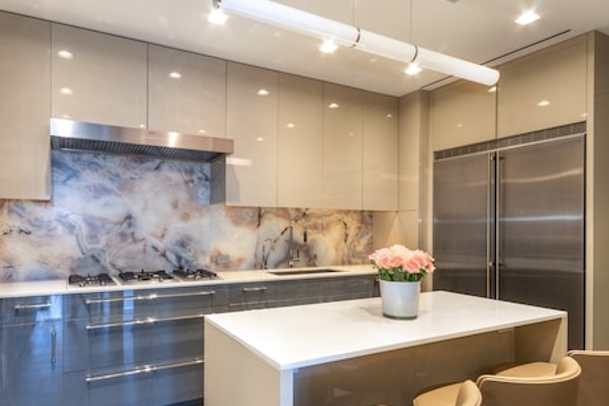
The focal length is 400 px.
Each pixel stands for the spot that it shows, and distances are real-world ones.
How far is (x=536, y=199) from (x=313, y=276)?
5.95 feet

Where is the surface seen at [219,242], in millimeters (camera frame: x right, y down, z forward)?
(-779, 361, 3552)

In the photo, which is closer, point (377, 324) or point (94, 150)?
point (377, 324)

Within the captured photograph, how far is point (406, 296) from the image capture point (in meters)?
1.82

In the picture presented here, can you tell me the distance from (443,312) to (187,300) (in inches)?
68.1

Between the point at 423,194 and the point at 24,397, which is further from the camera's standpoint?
the point at 423,194

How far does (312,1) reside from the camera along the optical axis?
249 centimetres

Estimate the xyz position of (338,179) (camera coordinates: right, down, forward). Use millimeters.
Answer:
(322, -215, 3896)

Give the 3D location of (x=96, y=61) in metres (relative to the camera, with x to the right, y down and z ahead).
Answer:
(-1.46, -0.98, 2.73)

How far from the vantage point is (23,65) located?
8.21 ft

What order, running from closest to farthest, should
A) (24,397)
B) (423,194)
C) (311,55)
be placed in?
(24,397)
(311,55)
(423,194)

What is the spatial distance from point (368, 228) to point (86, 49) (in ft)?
10.5

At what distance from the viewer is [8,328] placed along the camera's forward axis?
218 centimetres

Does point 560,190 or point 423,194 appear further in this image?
point 423,194

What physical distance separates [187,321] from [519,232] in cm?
265

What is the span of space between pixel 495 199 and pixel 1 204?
382 centimetres

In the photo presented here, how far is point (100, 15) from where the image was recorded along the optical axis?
8.38ft

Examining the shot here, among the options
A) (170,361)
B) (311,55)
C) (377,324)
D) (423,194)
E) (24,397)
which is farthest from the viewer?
(423,194)

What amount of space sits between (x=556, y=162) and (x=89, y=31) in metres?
3.46

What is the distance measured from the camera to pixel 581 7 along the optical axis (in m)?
2.68

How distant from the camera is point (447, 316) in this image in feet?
6.24

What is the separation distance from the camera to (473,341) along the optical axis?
2.13 metres

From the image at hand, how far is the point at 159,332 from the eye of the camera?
2.67 metres
